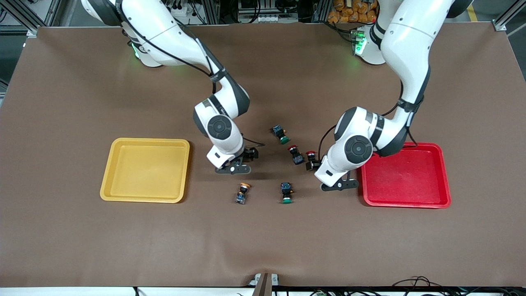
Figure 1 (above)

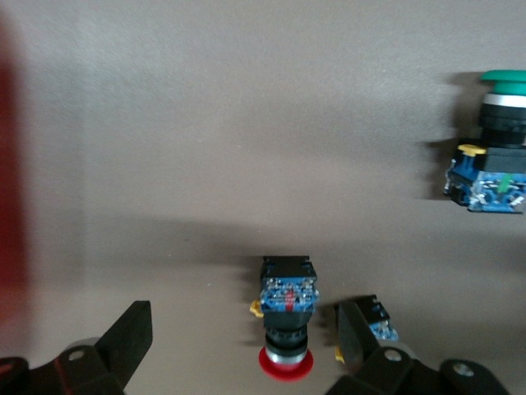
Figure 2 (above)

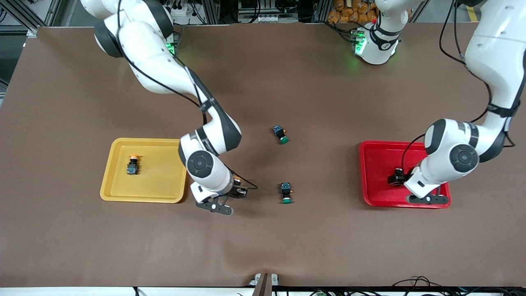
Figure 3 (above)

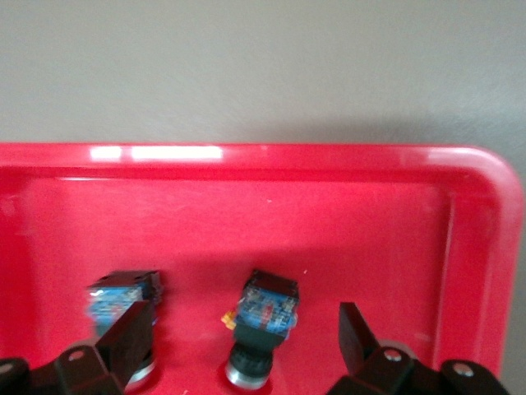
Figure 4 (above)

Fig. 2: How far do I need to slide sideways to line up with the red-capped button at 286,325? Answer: right by 2.4 cm
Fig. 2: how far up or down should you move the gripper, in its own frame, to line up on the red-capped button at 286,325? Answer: down by 2.2 cm
